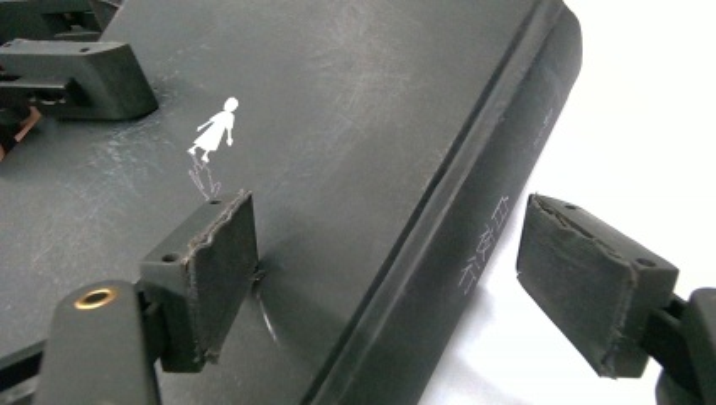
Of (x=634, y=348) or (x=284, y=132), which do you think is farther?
(x=284, y=132)

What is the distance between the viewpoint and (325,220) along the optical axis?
0.338 ft

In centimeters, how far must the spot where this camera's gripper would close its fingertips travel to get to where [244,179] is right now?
4.6

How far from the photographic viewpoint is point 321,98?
0.116 meters

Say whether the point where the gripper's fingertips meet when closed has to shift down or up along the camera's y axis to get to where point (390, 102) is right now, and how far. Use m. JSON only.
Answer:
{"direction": "up", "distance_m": 0.036}

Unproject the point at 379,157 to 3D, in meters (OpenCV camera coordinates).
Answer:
(0.006, -0.013, 0.104)

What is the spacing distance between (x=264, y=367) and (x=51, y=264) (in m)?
0.088

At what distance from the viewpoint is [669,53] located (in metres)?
0.150

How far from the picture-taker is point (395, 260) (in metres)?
0.094

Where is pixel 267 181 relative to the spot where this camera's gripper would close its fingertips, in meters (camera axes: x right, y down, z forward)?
(-0.036, -0.013, 0.000)

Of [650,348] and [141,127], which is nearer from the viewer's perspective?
[650,348]

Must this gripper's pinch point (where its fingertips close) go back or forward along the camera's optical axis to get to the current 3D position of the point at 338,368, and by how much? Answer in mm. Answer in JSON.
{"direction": "back", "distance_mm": 22}

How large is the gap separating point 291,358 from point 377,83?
0.082 m

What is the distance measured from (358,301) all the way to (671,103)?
14.1 cm

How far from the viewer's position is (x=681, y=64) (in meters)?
0.145

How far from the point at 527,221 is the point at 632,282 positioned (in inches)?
1.16

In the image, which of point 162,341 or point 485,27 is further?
point 485,27

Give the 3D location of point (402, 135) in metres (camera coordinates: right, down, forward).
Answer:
(0.013, -0.019, 0.104)

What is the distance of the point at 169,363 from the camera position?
0.219 feet

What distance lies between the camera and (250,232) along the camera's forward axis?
0.085 metres

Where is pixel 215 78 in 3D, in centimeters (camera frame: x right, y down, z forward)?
(-5.0, -4.3, 12.8)

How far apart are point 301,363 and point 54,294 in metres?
0.091

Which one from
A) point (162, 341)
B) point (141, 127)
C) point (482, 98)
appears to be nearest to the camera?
point (162, 341)

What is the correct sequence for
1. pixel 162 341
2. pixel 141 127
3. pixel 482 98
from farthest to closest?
1. pixel 141 127
2. pixel 482 98
3. pixel 162 341

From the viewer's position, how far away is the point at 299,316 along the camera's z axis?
0.315 ft

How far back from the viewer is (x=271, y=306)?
0.094m
